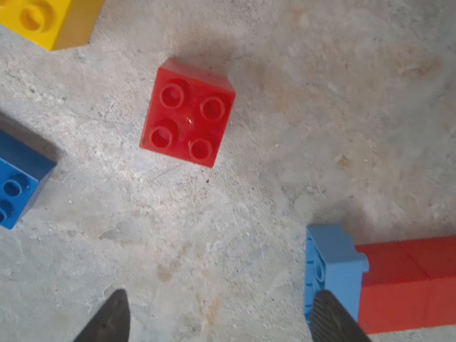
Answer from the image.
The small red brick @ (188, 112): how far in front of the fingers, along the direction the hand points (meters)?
0.05m
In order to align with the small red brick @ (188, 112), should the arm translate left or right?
left
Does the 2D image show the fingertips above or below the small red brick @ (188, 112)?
below
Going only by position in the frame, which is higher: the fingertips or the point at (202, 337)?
the fingertips
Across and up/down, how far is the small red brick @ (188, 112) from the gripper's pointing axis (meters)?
left 0.01m and up 0.04m
